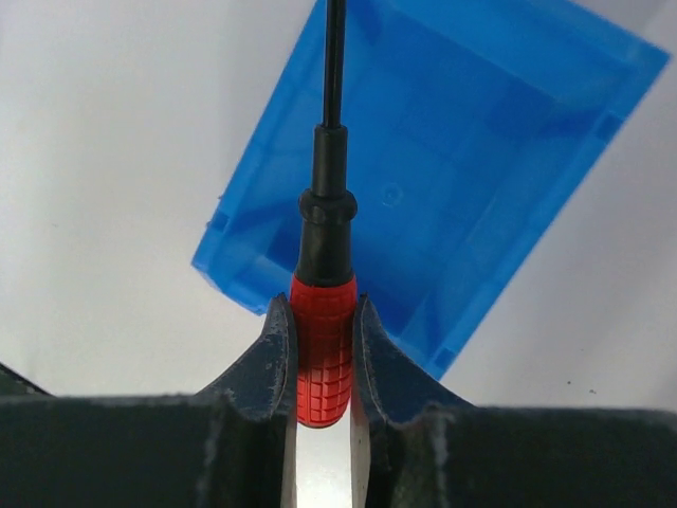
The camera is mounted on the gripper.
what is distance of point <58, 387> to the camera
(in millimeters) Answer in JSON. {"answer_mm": 439}
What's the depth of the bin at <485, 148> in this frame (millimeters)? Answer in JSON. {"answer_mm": 315}
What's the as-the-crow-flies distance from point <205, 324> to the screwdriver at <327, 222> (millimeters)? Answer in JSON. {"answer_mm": 309}
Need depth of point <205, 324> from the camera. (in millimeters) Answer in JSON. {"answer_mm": 392}
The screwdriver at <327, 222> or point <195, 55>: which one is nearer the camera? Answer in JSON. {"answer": "screwdriver at <327, 222>"}
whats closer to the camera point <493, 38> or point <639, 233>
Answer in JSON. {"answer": "point <493, 38>"}
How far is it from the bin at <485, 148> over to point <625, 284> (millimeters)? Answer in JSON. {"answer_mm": 139}
